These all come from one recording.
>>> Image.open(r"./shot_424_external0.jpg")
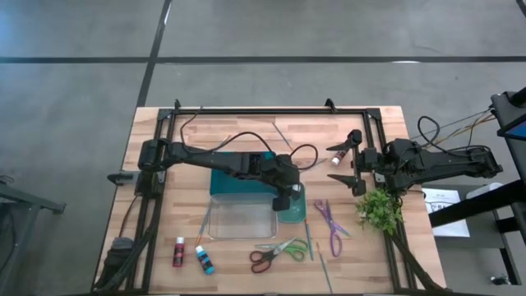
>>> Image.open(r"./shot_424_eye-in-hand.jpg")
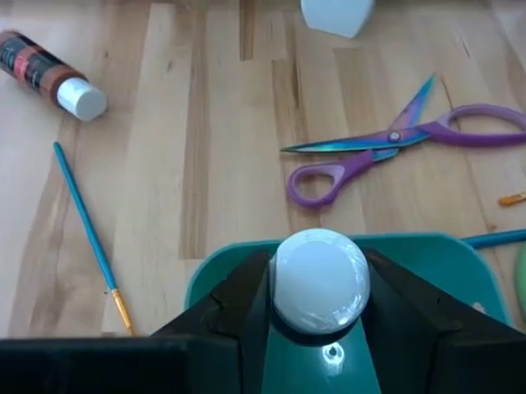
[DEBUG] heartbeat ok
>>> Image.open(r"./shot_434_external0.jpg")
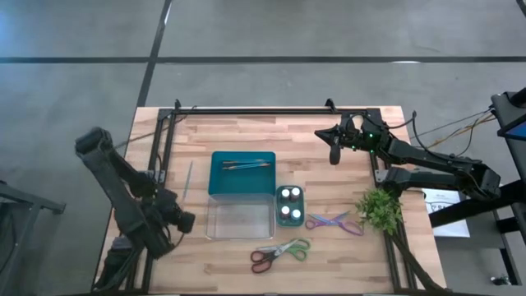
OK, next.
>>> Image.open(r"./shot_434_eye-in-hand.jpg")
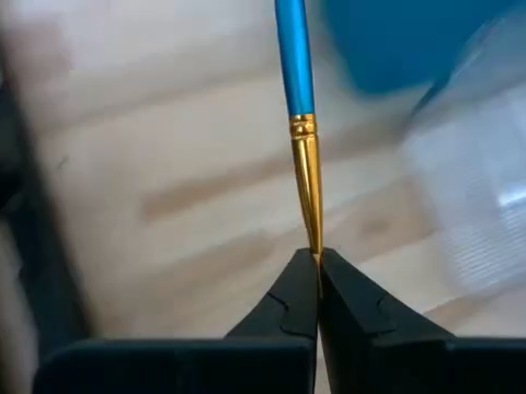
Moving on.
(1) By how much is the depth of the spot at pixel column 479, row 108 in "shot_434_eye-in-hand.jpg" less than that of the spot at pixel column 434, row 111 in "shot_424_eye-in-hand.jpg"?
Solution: 0.057 metres
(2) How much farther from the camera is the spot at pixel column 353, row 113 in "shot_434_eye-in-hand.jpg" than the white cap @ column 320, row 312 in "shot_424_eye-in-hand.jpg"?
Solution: 0.147 metres
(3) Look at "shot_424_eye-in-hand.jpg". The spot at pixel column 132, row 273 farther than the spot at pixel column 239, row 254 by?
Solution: roughly 0.052 metres
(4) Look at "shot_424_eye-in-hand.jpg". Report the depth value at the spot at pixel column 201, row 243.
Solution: roughly 0.246 metres
